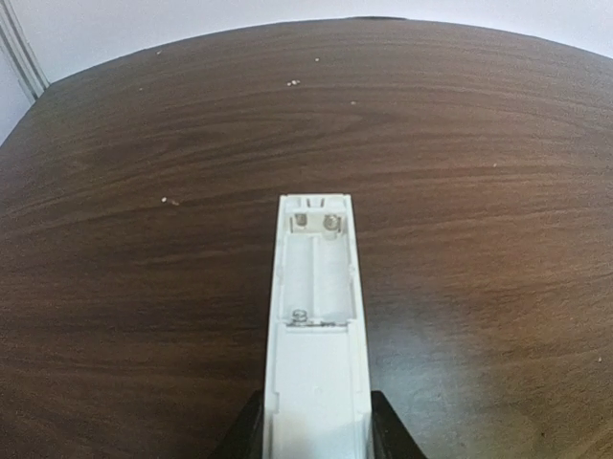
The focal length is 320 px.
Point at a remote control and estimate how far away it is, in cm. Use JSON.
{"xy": [316, 316], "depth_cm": 9.8}
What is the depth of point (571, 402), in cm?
9.7
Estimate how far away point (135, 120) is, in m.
0.226
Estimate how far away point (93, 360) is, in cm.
11.9
